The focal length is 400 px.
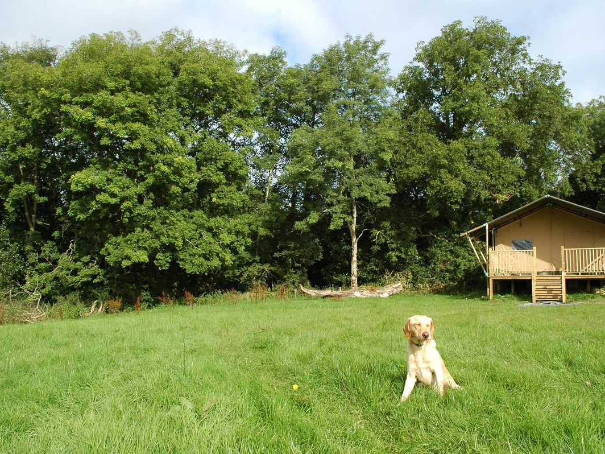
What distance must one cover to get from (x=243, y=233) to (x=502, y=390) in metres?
19.6

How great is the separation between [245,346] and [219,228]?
15.3 m

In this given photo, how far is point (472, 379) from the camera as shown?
168 inches

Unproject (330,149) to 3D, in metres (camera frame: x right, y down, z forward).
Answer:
(1.43, -4.01, 20.77)

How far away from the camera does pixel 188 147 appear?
70.7ft

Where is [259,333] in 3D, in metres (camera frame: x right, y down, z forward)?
(-0.86, 2.12, 8.05)

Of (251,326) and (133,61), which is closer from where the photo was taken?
(251,326)

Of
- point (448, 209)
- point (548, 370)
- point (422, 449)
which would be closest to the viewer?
point (422, 449)

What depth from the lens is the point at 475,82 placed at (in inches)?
860

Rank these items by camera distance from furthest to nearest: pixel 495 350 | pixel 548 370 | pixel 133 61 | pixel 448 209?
pixel 448 209, pixel 133 61, pixel 495 350, pixel 548 370

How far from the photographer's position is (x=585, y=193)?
25.6 meters

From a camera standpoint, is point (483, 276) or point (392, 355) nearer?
point (392, 355)

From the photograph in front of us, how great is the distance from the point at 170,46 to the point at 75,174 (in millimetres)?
9625

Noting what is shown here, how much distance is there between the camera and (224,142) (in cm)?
2275

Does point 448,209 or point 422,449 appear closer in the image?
point 422,449

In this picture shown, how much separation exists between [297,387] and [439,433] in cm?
174

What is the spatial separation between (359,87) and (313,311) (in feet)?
50.3

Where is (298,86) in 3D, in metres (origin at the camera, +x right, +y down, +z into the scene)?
(-0.25, -8.71, 24.98)

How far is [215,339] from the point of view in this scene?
7.71 meters

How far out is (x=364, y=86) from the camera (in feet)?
76.1

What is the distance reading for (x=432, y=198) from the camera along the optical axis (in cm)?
2210

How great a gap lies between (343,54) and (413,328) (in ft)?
77.3

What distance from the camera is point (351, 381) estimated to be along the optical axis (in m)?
4.39
